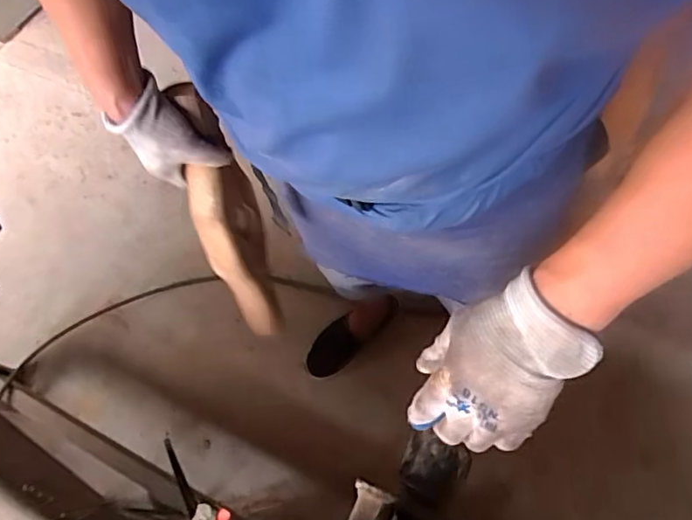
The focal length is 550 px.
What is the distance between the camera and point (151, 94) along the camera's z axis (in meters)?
0.60

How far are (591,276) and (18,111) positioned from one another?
197.4cm

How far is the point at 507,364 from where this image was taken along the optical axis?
40.8 cm

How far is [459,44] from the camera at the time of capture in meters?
0.22

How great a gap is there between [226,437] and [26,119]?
1.23 metres

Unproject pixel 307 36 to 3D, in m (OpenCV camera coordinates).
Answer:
(-0.018, -0.108, 0.257)

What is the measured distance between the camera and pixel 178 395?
4.694 feet

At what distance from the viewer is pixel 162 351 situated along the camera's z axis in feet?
4.83

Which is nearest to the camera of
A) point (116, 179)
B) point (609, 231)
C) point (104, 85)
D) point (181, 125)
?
point (609, 231)

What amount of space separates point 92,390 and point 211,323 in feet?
1.11

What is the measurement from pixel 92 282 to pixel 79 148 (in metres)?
0.47

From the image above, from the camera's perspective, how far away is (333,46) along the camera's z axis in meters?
0.25

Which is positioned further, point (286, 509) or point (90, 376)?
point (90, 376)

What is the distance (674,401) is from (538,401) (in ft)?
3.14

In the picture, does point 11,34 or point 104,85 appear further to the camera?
point 11,34

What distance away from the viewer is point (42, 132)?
5.908ft

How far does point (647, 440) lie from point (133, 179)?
1493 millimetres

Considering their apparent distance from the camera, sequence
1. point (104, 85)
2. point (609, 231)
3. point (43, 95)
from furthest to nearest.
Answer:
point (43, 95), point (104, 85), point (609, 231)

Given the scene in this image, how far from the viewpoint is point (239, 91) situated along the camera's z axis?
33.4 centimetres

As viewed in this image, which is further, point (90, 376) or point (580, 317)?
point (90, 376)

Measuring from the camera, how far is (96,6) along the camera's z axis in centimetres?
53.6

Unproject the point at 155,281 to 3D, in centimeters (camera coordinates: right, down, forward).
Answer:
(-49.9, 5.0, 153.1)

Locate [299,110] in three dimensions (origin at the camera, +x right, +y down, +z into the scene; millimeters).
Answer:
(-26, -86, 311)
